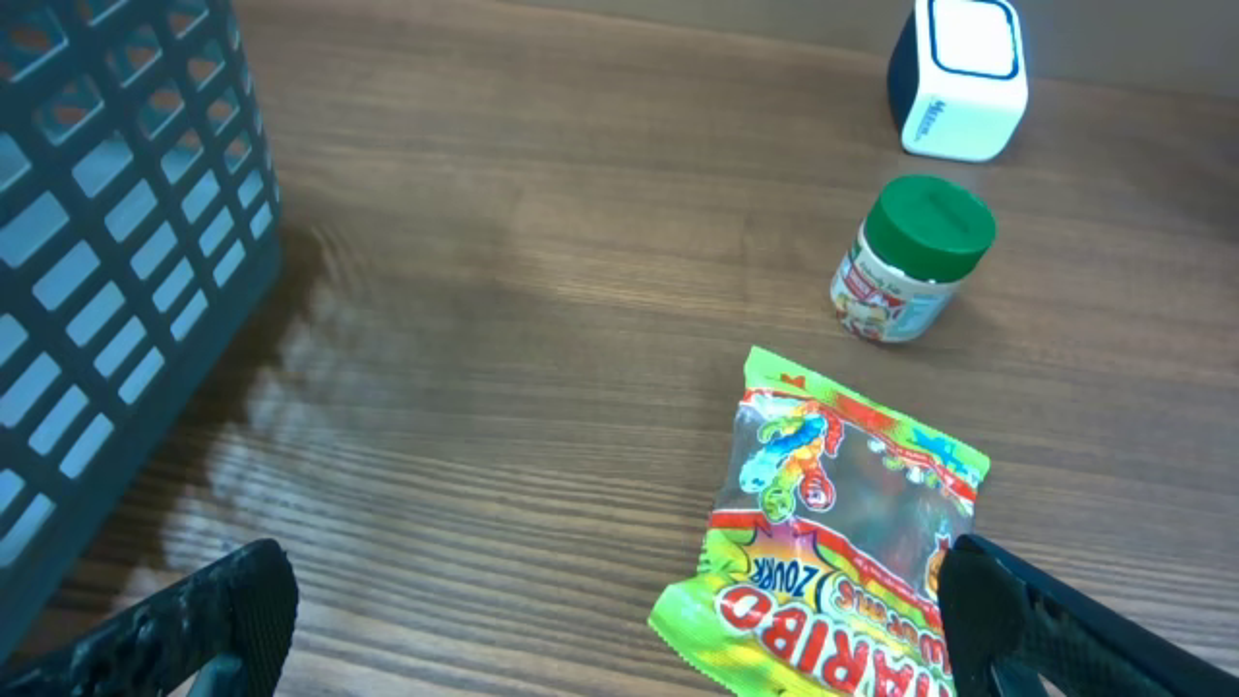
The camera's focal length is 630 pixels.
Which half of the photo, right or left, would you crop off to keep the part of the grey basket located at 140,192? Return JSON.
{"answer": "right"}

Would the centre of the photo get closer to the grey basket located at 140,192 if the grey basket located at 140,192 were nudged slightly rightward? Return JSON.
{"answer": "yes"}

